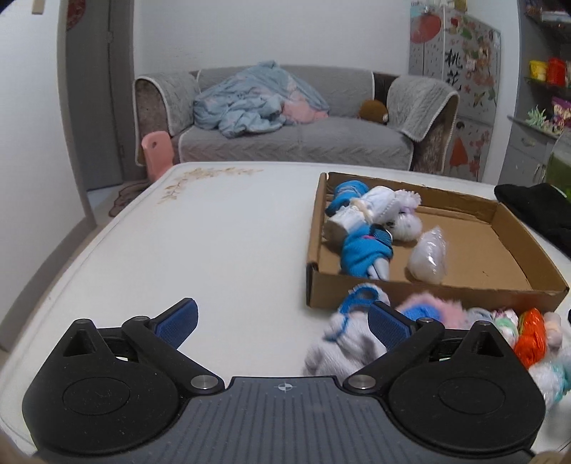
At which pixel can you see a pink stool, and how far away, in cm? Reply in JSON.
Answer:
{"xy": [157, 154], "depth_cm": 101.8}

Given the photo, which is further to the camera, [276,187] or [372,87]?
[372,87]

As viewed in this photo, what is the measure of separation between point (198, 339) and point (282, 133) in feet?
3.865

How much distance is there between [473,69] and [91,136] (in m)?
2.675

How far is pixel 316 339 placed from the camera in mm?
214

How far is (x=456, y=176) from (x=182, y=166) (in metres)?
1.660

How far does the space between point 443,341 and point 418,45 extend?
2.023m

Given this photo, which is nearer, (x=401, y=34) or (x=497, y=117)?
(x=497, y=117)

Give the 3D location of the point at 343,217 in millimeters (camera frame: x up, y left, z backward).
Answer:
(26, -64, -287)

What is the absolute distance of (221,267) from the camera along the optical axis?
29.0 cm

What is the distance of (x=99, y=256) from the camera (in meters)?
0.295

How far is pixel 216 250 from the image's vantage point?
31.5cm

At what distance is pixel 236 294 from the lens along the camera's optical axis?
256mm

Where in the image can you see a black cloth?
[535, 211]

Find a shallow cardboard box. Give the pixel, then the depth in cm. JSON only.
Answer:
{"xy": [434, 290], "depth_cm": 19.7}

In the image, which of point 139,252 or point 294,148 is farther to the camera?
point 294,148

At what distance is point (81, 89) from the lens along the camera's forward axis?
1280mm

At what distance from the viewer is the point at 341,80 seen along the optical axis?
149.7cm

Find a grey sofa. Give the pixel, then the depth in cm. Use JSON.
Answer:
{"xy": [286, 143], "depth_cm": 118.2}

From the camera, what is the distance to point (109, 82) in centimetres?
138.3

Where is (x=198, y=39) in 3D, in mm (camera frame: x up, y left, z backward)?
(1413, 603, -1389)

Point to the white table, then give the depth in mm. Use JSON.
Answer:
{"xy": [214, 232], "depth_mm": 347}
